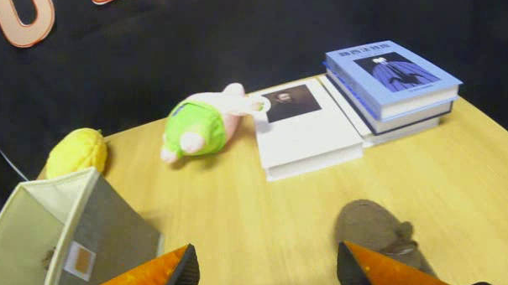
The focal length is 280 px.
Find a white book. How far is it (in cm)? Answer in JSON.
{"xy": [309, 140], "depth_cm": 43.4}
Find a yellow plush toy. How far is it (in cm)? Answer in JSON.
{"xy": [77, 152], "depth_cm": 49.2}
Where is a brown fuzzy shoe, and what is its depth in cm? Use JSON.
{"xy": [369, 226], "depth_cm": 26.1}
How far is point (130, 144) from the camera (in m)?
0.642
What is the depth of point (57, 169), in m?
0.463
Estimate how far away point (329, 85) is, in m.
0.577
